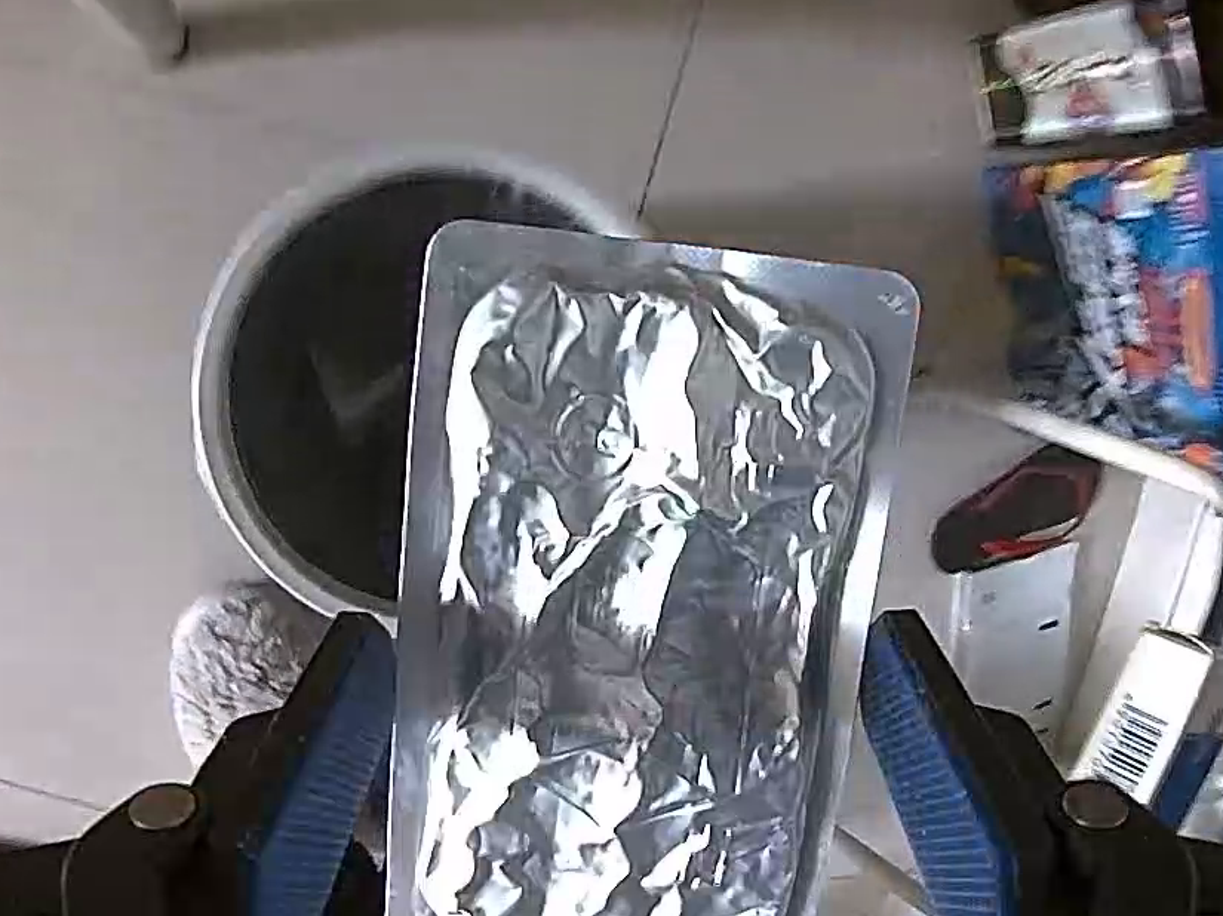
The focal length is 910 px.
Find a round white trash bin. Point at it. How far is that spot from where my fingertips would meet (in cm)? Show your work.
Where the fingertips would meet: at (621, 619), depth ≈ 13.1 cm
Round white trash bin: at (307, 405), depth ≈ 58.8 cm
Forward = object depth - fingertip depth = 58.8 - 13.1 = 45.7 cm
Right of the fingertips ≈ -21.3 cm
Down from the fingertips ≈ -2.0 cm
Total distance = √(forward² + right² + down²) = √(45.7² + (-21.3)² + (-2.0)²) = 50.5 cm
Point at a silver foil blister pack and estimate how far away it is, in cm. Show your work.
Location: (641, 612)
Opposite edges: (397, 583), (861, 646)
Apparent span = √((861 - 397)² + (646 - 583)²) = 468 px
True span ≈ 6.0 cm
Depth = focal length × true span / apparent span = 910 × 6.0 / 468 = 11.7 cm
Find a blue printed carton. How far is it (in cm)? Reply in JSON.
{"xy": [1152, 286], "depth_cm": 67.1}
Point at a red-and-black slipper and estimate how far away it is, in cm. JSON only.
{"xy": [1019, 509], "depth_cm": 88.6}
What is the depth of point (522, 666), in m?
0.110
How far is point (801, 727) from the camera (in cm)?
10.8
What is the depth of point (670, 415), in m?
0.109
